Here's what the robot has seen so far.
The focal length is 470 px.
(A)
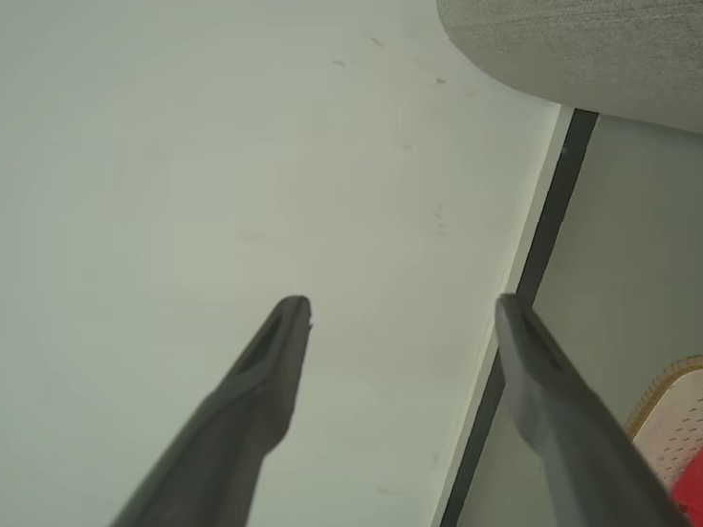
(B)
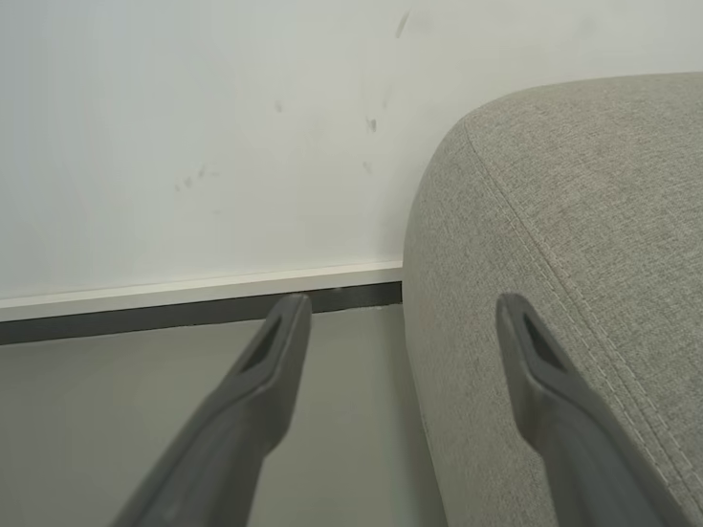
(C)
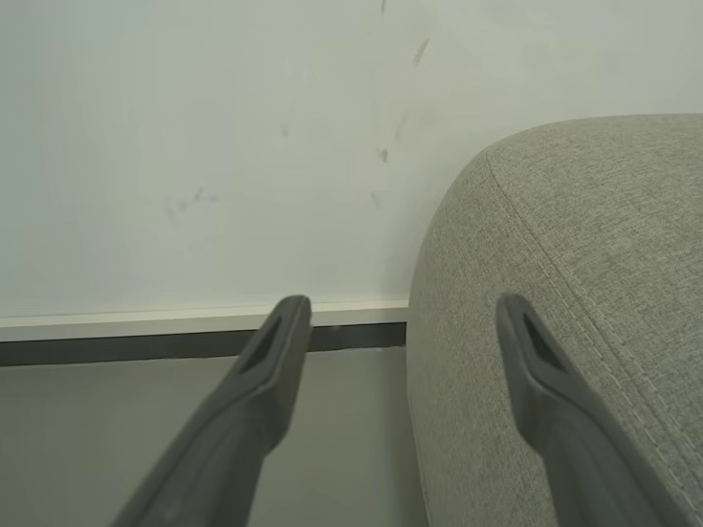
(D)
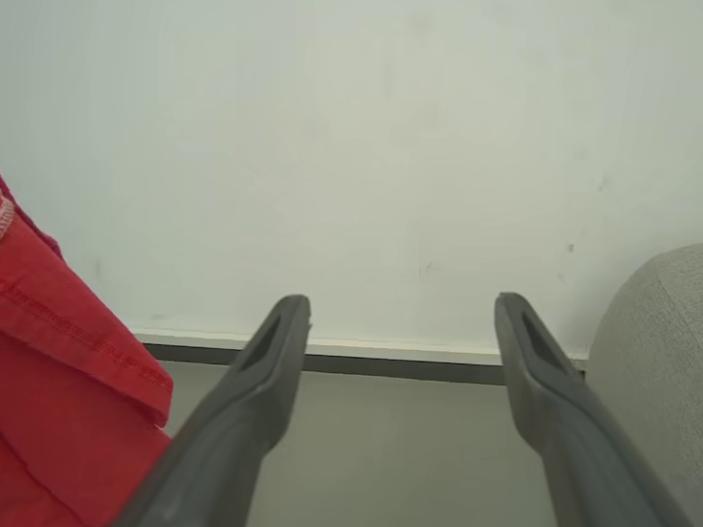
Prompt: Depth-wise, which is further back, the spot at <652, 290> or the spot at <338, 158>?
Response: the spot at <338, 158>

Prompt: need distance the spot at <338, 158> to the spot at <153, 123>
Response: 10.0 inches

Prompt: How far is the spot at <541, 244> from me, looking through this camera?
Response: 22.9 inches

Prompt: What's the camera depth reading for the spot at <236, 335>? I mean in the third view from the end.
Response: 23.0 inches

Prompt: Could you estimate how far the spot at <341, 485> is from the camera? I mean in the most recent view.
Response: 23.9 inches

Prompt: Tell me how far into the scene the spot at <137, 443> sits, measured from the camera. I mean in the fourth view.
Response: 10.4 inches

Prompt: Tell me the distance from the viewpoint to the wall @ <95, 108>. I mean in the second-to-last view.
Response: 16.2 inches

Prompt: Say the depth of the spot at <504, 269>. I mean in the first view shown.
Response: 27.9 inches

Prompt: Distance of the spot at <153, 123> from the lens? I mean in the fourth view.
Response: 26.2 inches

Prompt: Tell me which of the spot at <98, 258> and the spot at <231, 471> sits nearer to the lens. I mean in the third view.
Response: the spot at <231, 471>

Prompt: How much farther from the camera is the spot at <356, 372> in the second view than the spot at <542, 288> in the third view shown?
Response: 14.2 inches

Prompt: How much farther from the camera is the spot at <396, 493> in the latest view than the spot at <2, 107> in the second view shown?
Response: 5.4 inches

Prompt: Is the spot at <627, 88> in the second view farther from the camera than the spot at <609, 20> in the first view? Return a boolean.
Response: true

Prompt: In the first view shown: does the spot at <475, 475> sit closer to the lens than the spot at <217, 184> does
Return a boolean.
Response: false

